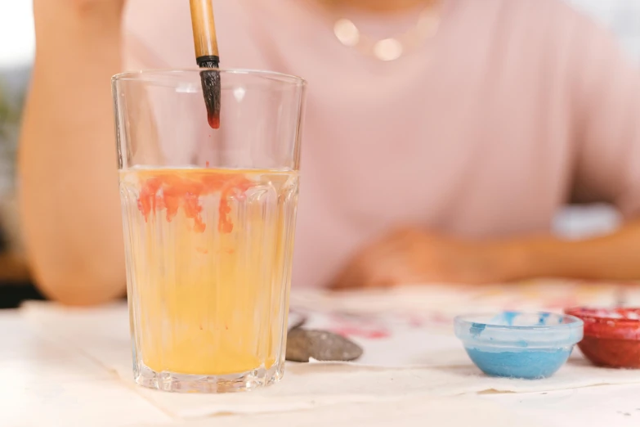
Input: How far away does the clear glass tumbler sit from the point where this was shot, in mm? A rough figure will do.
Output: 475 millimeters
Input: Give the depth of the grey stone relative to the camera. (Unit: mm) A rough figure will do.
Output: 513 millimeters
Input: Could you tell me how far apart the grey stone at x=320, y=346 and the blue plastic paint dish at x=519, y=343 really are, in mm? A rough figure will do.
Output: 102 millimeters
